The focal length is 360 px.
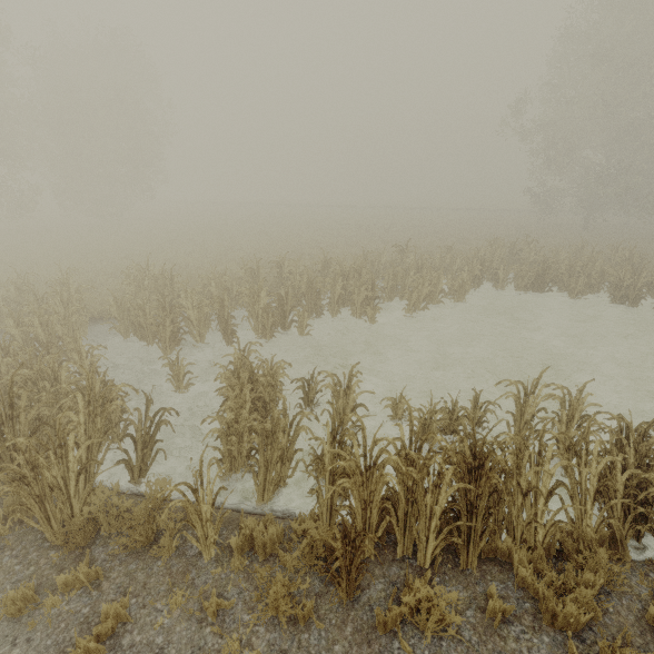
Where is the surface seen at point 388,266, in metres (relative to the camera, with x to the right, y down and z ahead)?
(3.01, -2.95, 17.07)

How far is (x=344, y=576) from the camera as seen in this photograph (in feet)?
12.8

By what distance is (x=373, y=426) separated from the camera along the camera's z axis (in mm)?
8228

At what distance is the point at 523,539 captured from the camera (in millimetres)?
4785

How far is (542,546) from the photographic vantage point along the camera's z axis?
466 cm

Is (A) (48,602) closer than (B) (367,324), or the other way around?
(A) (48,602)

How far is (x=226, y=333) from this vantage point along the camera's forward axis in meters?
10.6

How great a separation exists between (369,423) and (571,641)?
513 centimetres

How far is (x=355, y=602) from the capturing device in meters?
4.16

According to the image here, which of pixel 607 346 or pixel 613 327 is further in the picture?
pixel 613 327

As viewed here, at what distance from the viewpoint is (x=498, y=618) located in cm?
381

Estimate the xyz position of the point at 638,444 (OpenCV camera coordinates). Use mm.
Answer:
(4897, 1832, 5452)

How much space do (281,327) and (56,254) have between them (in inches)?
680

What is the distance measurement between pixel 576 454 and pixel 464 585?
7.65 ft

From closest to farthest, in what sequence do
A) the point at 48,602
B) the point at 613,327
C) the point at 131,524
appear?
the point at 48,602
the point at 131,524
the point at 613,327

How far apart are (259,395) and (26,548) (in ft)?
12.4

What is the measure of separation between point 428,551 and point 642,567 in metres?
2.83

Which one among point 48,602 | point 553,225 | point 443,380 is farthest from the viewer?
point 553,225

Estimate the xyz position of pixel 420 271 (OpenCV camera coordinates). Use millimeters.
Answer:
(4131, -2428, 15388)

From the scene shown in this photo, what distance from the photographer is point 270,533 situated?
4638mm

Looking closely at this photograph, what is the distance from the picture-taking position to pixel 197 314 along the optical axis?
35.0 feet

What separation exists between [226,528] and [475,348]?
9519 mm

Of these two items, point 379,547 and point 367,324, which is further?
point 367,324
